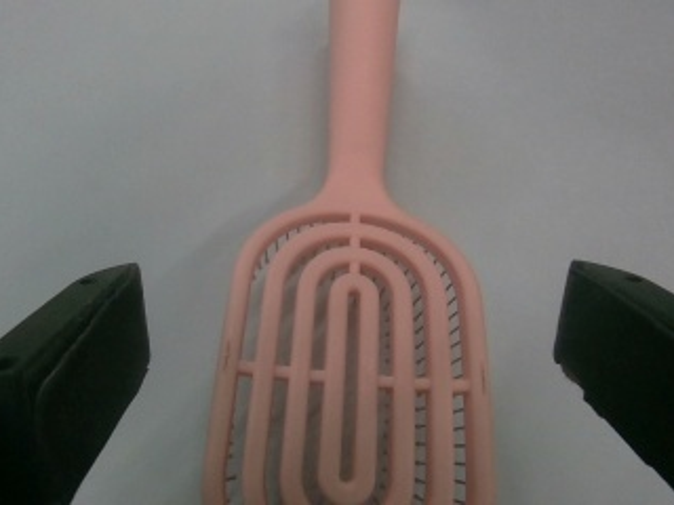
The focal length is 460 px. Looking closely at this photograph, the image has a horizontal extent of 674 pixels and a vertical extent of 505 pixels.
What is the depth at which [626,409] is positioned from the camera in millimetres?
80

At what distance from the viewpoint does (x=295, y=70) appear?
20.9 centimetres

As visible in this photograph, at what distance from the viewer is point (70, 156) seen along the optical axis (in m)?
0.178

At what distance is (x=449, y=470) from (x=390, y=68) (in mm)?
141

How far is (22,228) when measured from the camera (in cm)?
16.4

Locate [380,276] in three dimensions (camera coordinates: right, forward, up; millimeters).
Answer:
(13, 140, -7)

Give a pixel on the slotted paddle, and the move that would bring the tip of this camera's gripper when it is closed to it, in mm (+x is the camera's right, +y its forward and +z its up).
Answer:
(354, 369), offset (3, 14, -25)

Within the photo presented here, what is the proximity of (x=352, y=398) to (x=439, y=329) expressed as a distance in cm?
3.1

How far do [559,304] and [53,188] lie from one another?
20.3cm

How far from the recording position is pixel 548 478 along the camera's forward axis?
0.521 feet

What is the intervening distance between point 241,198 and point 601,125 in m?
0.170

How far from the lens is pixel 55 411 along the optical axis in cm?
6.0

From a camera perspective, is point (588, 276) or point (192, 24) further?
point (192, 24)

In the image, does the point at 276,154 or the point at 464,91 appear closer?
the point at 276,154

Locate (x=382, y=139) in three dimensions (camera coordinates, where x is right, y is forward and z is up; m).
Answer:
(0.016, 0.169, 0.041)

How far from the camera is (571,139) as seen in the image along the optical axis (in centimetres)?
21.5

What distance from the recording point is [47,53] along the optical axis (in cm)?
19.5

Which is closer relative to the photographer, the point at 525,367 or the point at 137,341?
the point at 137,341
